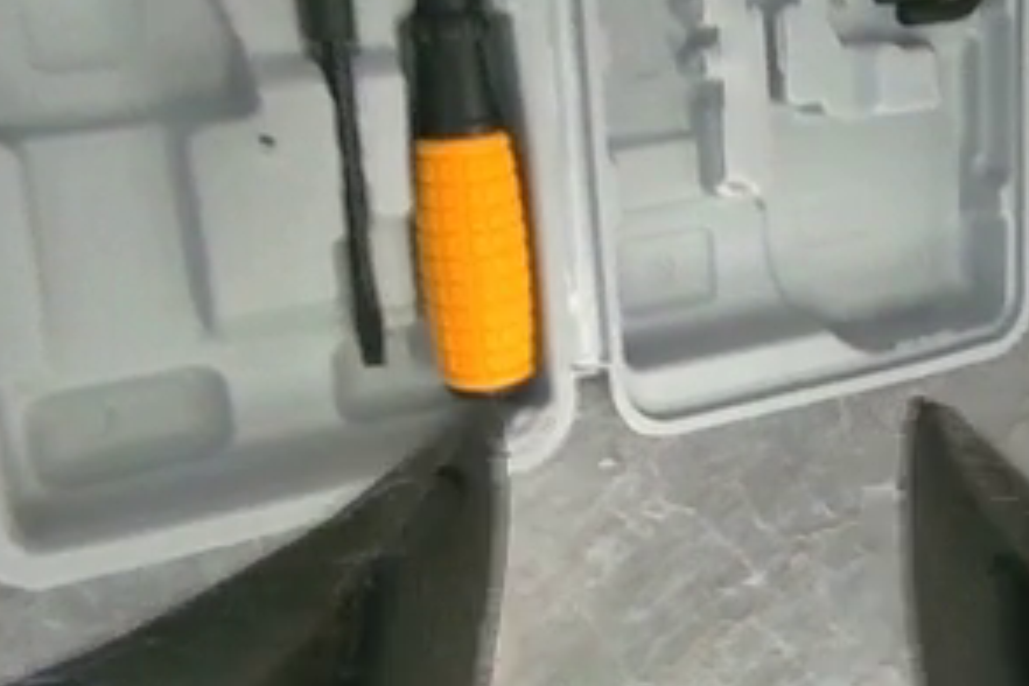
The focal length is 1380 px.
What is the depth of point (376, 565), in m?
0.100
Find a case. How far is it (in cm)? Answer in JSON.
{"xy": [778, 180], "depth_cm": 33.2}
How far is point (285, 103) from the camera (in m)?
0.262
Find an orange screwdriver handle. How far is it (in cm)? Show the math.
Location: (474, 246)
Opposite edges: (459, 139), (491, 393)
Apparent size = sqrt((491 - 459)^2 + (393 - 139)^2) = 256 px
Actual size: about 5.3 cm
Depth = focal length * actual size / apparent size = 1380 * 5.3 / 256 = 28.6 cm
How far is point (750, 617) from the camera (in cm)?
36.0
